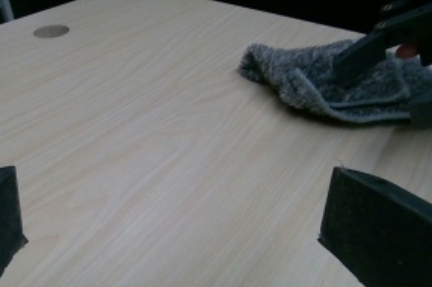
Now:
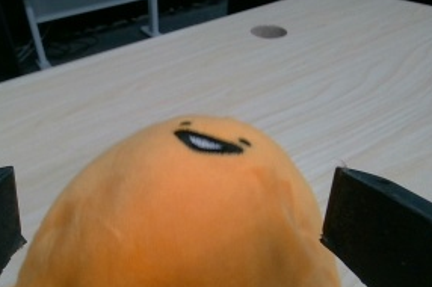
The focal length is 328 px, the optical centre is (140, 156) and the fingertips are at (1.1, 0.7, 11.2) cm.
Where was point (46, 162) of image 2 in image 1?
out of view
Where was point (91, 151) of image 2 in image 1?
out of view
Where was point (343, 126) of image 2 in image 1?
[84, 117]
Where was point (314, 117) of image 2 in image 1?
[61, 112]
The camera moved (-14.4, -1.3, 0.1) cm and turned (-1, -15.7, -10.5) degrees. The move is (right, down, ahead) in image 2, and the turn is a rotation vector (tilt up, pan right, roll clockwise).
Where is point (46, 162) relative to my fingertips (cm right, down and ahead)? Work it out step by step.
Same point in image 1: out of view, so can't triangulate
Depth: about 28.5 cm
Right of the camera = (x - centre x) * depth / focal length = (46 - 140) * 28.5 / 328 = -8.2 cm
Down from the camera = (y - centre y) * depth / focal length = (162 - 156) * 28.5 / 328 = 0.5 cm
Offset = (right, down, depth) - fingertips = (-8.2, 0.5, 28.5) - (1.1, 0.7, 11.2) = (-9.3, -0.2, 17.3) cm
Is that point where the fingertips would close? no
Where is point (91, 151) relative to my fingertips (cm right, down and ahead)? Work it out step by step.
Same point in image 1: out of view, so can't triangulate
Depth: about 29.3 cm
Right of the camera = (x - centre x) * depth / focal length = (91 - 140) * 29.3 / 328 = -4.4 cm
Down from the camera = (y - centre y) * depth / focal length = (151 - 156) * 29.3 / 328 = -0.4 cm
Offset = (right, down, depth) - fingertips = (-4.4, -0.4, 29.3) - (1.1, 0.7, 11.2) = (-5.5, -1.1, 18.1) cm
Is that point where the fingertips would close? no
